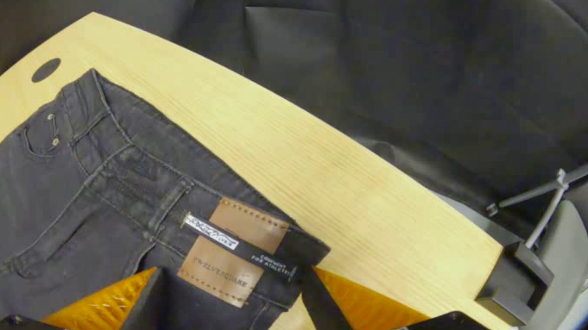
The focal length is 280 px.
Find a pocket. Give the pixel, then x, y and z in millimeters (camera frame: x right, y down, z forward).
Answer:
(48, 137), at (-223, -29, 180)

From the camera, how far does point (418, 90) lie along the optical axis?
736mm

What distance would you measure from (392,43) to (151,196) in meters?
0.697

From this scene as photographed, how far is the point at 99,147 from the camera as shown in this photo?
17.6 cm

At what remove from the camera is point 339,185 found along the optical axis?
7.24 inches

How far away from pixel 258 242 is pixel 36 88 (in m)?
0.363

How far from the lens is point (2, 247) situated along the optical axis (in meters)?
0.119

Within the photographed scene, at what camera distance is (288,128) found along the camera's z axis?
0.207m

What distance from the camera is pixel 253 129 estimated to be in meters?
0.205

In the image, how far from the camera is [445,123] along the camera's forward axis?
814mm

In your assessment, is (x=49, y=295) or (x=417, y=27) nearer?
(x=49, y=295)

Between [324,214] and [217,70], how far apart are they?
181 millimetres

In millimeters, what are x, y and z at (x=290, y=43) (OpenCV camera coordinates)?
(6, -388, 718)

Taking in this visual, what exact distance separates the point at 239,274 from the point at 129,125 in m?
0.155

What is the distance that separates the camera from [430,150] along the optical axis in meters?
0.968

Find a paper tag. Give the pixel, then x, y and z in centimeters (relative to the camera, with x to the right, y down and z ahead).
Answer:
(212,231), at (-4.5, 4.4, 15.0)

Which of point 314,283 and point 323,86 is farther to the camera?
point 323,86

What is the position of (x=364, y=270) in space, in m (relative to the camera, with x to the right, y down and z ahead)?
(0.046, 0.072, 0.154)

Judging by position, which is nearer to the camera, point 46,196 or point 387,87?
point 46,196
